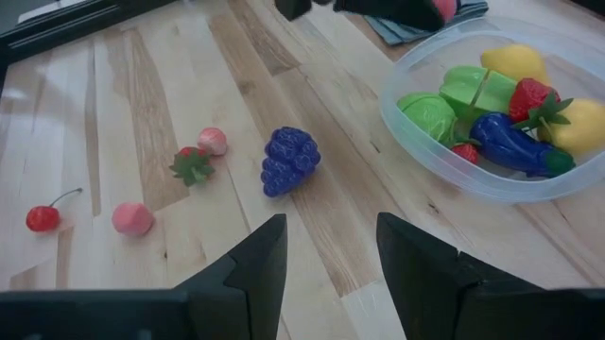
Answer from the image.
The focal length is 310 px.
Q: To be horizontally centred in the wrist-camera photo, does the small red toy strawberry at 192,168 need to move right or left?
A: Right.
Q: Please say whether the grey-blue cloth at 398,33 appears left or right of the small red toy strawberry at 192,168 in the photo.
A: Right.
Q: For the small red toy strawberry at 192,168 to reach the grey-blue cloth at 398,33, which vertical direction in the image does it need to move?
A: Up.
